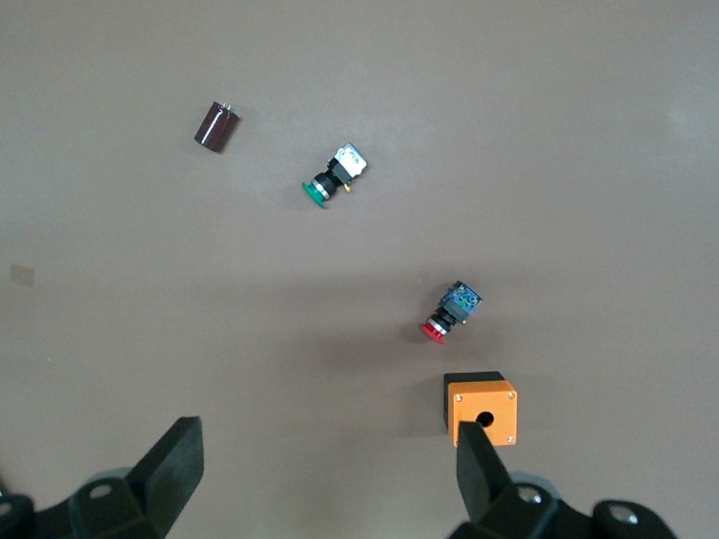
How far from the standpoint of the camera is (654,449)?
59.8 centimetres

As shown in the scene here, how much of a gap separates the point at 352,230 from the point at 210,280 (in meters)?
0.192

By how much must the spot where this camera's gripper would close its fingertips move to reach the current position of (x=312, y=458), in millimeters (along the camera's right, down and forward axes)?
(-58, 199, 434)

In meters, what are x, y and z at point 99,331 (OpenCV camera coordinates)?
(-0.345, 0.080, 0.567)

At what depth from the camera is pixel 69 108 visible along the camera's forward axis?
520mm

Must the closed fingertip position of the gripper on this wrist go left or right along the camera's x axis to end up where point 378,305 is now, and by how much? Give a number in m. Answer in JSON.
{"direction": "right", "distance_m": 0.031}

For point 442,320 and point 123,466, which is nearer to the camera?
point 442,320

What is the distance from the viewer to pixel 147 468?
11.7 centimetres

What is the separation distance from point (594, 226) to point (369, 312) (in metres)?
0.307

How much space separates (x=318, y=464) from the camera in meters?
0.600

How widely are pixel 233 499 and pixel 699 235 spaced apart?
71.6cm

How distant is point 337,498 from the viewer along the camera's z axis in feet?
1.995

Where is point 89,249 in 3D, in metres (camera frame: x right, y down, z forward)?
(-0.347, -0.027, 0.549)

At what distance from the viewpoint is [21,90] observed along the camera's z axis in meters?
0.516

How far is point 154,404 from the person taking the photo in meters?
0.584

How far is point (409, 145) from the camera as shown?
20.82 inches

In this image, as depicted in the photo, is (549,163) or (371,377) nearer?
(549,163)

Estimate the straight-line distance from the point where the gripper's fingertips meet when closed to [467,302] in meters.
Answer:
0.397

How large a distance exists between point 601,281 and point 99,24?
27.14 inches

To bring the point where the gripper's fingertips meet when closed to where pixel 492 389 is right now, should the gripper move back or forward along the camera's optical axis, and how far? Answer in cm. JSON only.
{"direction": "forward", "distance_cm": 36.4}

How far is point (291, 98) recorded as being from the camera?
1.703 ft

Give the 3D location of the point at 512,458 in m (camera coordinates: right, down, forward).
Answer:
(0.209, 0.260, 0.599)

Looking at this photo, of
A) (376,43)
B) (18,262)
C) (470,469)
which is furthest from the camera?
(18,262)

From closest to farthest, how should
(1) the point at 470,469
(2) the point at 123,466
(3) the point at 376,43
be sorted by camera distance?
(1) the point at 470,469
(3) the point at 376,43
(2) the point at 123,466

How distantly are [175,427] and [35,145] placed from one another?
0.555 meters

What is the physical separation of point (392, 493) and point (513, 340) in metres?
0.274

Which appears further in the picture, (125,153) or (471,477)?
(125,153)
